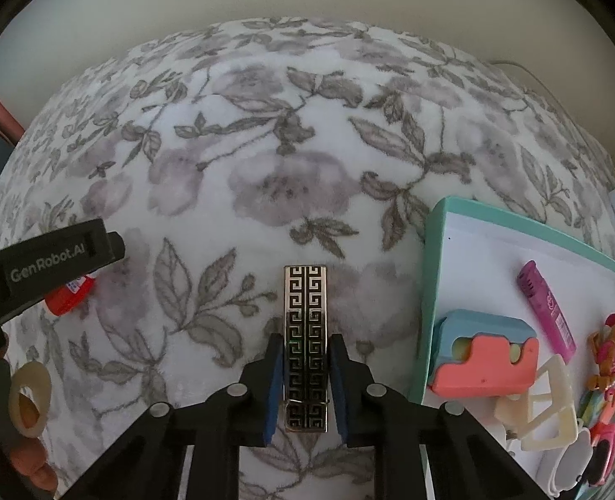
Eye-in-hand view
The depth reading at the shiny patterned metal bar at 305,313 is 0.118 m.
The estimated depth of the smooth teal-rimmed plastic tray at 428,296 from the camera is 0.109 m.
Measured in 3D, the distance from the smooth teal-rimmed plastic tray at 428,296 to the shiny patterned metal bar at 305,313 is 0.059 m.
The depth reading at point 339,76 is 0.174 m.
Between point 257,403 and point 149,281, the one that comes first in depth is point 257,403.
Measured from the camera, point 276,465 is 0.102 m away.
